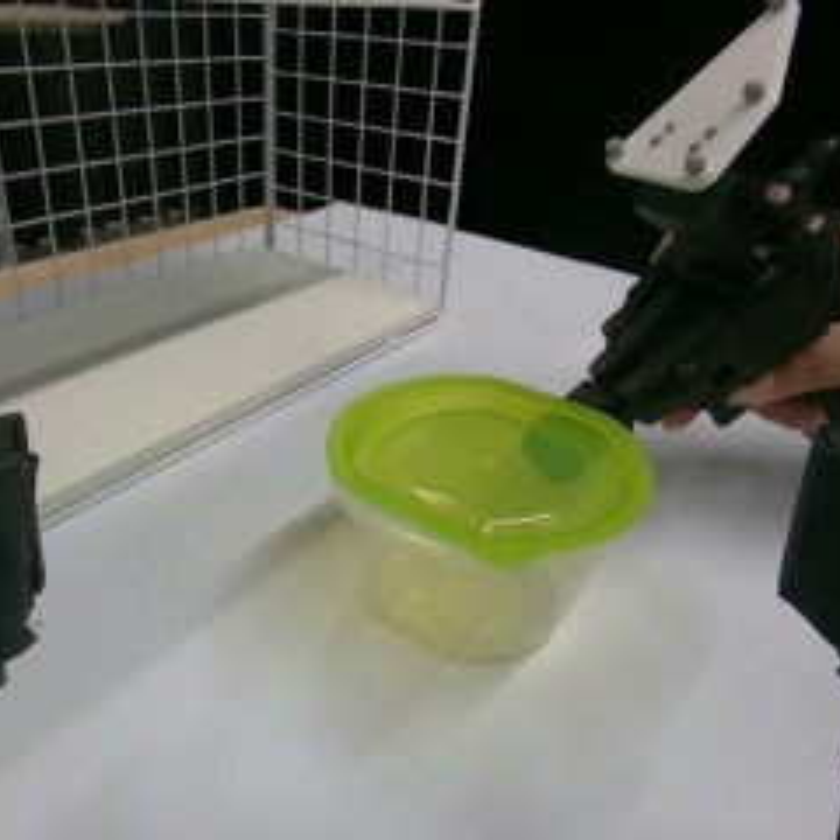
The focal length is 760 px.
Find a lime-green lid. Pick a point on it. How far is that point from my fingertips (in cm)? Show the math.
Where the fingertips would meet: at (404, 471), depth ≈ 11.4 cm
Lime-green lid: at (491, 467), depth ≈ 26.0 cm
Forward = object depth − fingertip depth = 26.0 − 11.4 = 14.6 cm
Right of the fingertips ≈ 4.2 cm
Down from the fingertips ≈ 0.8 cm
Straight-line distance = √(forward² + right² + down²) = √(14.6² + 4.2² + 0.8²) = 15.2 cm
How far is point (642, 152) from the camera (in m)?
0.273
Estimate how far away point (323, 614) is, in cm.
26.9
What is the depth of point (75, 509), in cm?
30.7
